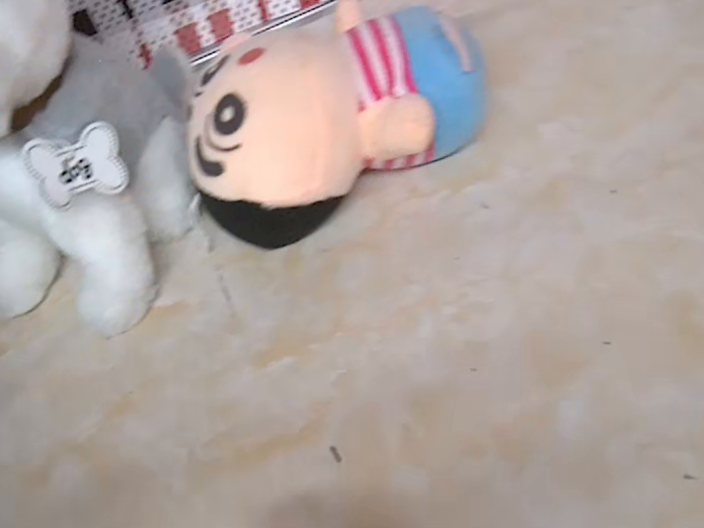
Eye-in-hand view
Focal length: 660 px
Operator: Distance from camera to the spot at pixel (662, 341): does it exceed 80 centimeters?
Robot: no
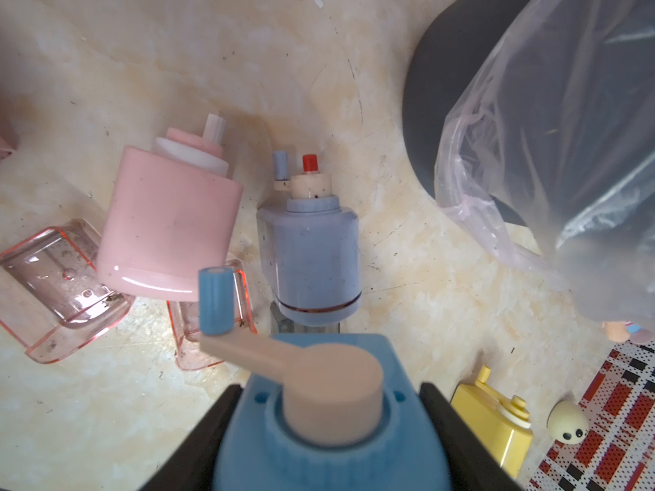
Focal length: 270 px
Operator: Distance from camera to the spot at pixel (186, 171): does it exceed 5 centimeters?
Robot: yes
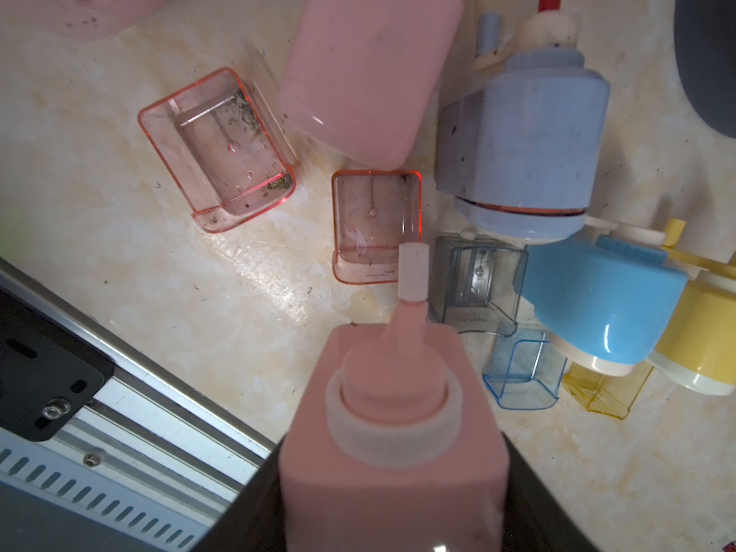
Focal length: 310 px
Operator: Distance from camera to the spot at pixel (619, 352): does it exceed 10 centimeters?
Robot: yes
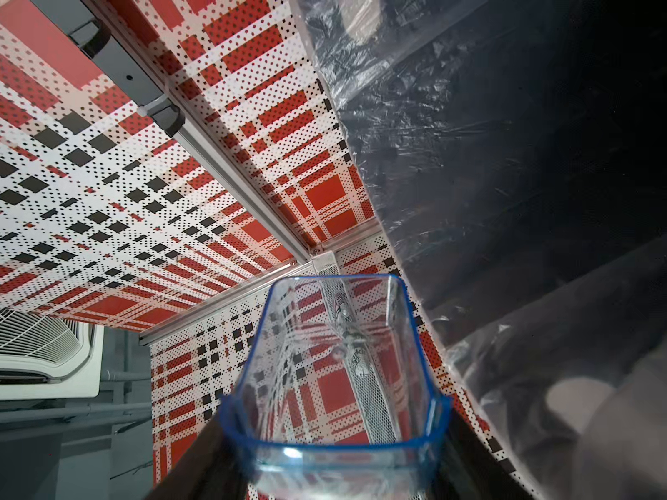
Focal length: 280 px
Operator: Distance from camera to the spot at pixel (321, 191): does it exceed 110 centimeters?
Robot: no
